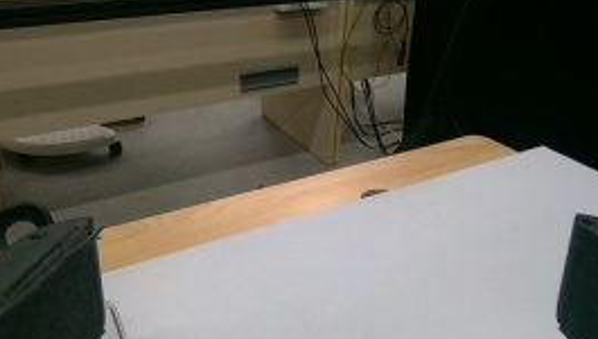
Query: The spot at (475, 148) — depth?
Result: 70.0 cm.
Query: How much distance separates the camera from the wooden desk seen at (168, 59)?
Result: 144.2 cm, roughly.
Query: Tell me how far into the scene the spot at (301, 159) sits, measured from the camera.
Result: It's roughly 197.8 cm from the lens.
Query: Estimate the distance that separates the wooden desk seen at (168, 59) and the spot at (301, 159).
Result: It comes to 72.1 cm.
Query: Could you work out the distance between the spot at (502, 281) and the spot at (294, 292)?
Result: Approximately 18.0 cm.
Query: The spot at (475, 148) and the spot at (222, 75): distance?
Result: Looks like 102.0 cm.
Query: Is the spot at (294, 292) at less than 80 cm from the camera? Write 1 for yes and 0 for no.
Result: 1
